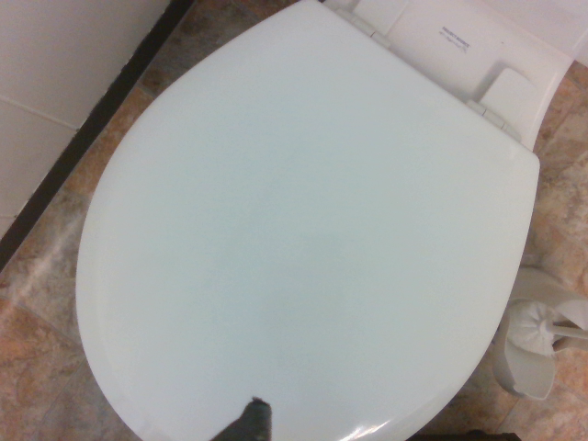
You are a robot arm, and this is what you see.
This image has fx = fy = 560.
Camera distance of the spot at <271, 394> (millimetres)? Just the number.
462
